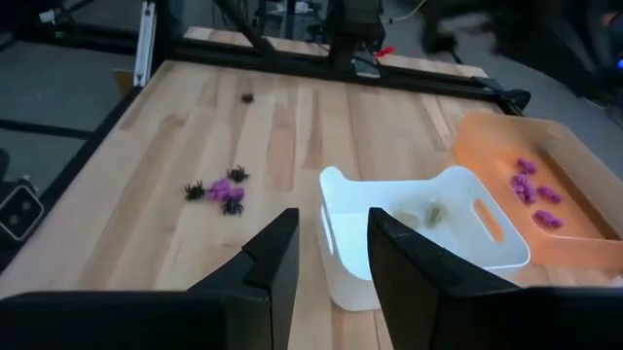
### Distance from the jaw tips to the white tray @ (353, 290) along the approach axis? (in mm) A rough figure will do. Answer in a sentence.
To be level with the white tray @ (353, 290), the gripper must still advance 131mm.

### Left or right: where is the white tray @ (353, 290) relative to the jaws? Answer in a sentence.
From the hand's current position, the white tray @ (353, 290) is to the right.

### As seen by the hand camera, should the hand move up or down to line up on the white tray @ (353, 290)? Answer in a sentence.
Pointing the TCP at the white tray @ (353, 290) means moving it in the image down.

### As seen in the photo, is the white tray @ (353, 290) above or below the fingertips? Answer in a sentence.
In the photo, the white tray @ (353, 290) is below the fingertips.

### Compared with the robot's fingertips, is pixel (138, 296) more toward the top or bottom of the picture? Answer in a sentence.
Pixel (138, 296) is nearer the bottom of the picture than the robot's fingertips.

